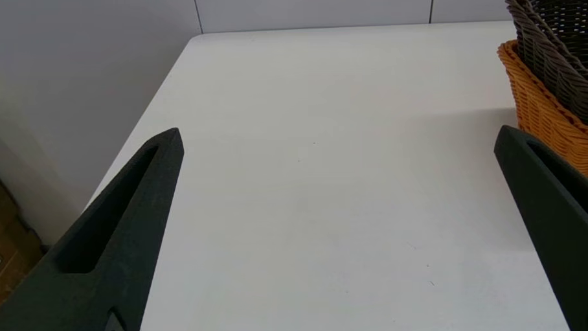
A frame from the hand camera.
[request] Compare the spot at (336, 97) with the spot at (203, 264): which one is closer to the camera?
[reply] spot at (203, 264)
[request] How much more depth does the spot at (44, 213) have than the spot at (167, 287)? I need it in m.
[reply] 0.714
[request] Is the spot at (67, 114) set back farther from the camera than the spot at (217, 129)? Reply YES or NO.
[reply] YES
[request] How far is the spot at (67, 114) to the spot at (583, 304)? I need it in m.
[reply] 0.919
[request] Work out how far the spot at (167, 287) is from the spot at (336, 97). I need it in m.
[reply] 0.309
